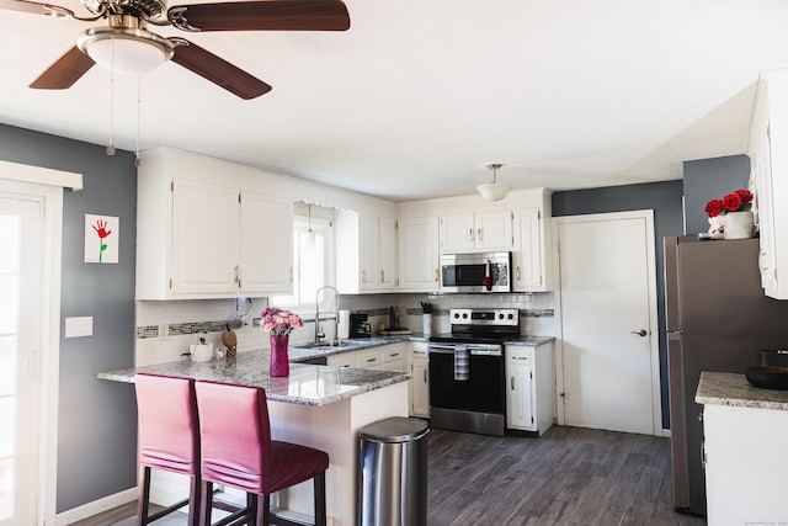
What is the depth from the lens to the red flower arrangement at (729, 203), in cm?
321.0
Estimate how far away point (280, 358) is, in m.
3.141
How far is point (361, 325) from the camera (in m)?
5.566
